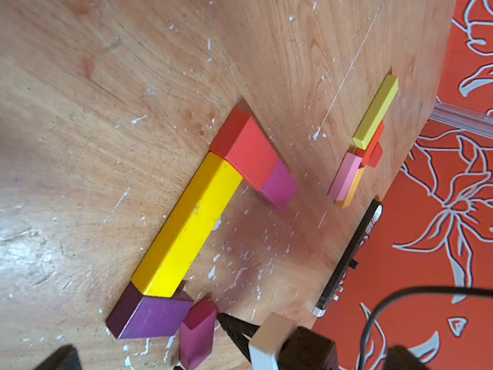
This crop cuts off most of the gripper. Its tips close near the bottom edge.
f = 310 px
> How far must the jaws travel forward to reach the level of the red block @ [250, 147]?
0.129 m more.
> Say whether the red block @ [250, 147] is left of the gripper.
no
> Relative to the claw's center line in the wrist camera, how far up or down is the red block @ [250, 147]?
Just 0.017 m up.
